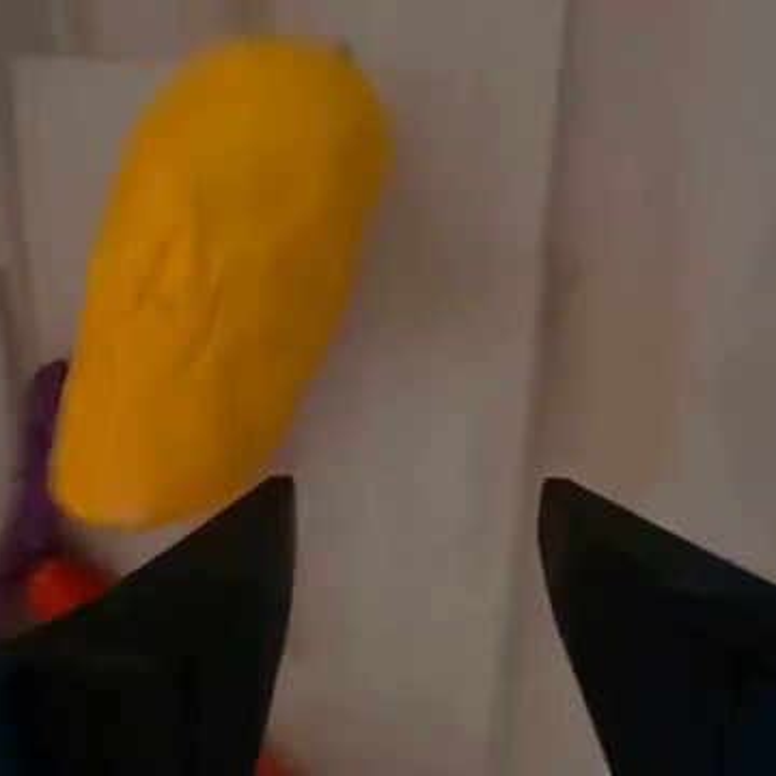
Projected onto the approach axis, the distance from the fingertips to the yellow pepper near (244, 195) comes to five centimetres.
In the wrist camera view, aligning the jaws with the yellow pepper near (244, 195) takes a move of three centimetres to the left and five centimetres up.
